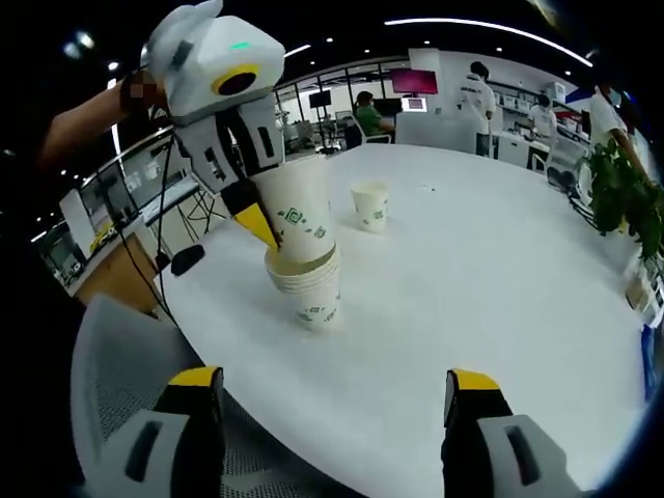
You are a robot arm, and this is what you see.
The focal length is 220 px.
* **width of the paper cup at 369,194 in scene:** 5.4 cm.
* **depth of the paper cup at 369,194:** 34.3 cm.
